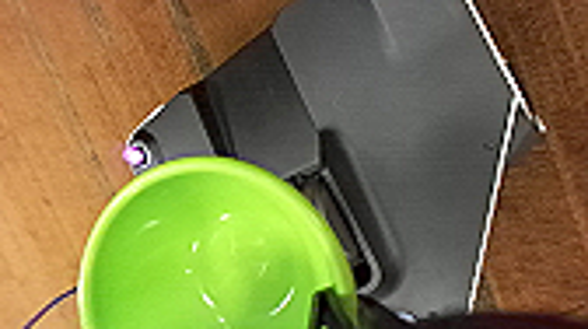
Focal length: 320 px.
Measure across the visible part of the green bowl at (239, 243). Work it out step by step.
Real span ~ 11.2 cm
Edges: (89, 243), (337, 243)
Span in pixels = 337 - 89 = 248 px
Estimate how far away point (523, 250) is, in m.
0.640
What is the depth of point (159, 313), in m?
0.156
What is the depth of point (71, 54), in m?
1.032
